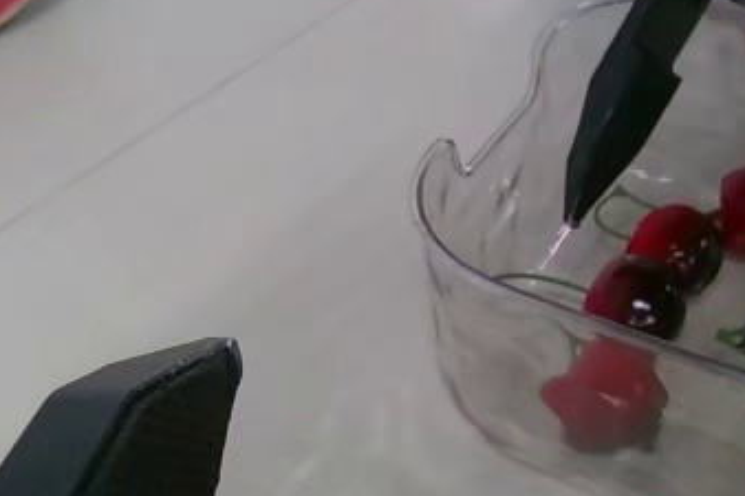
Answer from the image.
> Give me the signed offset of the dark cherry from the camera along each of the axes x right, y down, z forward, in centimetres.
(6.9, -2.2, 27.1)
